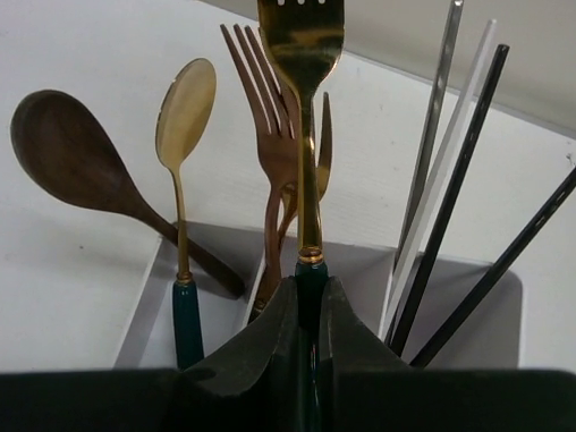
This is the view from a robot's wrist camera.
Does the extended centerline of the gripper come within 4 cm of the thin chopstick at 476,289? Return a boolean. false
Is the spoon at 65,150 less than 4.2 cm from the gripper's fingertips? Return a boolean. false
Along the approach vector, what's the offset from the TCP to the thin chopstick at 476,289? The thin chopstick at 476,289 is 1.5 cm ahead.
